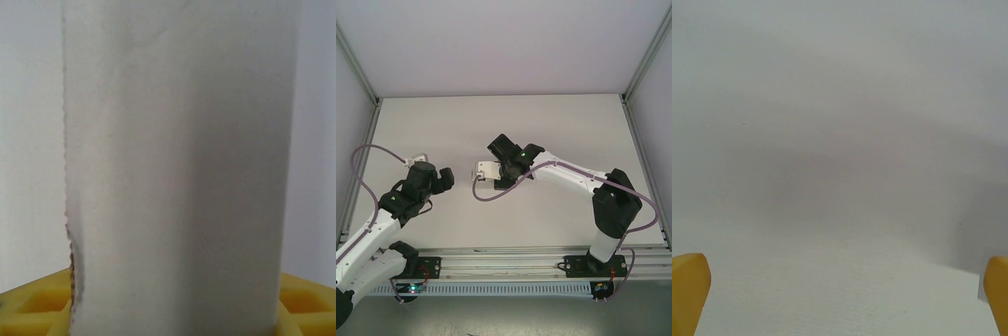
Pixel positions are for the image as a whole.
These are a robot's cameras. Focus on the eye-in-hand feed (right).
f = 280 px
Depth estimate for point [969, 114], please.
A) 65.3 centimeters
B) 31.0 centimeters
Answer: B) 31.0 centimeters
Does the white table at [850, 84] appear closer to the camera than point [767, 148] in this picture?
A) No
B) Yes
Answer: A) No
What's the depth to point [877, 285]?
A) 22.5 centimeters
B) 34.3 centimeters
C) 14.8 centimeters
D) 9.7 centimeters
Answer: A) 22.5 centimeters
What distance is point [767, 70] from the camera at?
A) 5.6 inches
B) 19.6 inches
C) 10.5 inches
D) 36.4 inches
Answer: C) 10.5 inches
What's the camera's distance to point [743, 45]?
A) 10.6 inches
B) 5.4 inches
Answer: A) 10.6 inches
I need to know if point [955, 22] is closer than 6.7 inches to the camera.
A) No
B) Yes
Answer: A) No
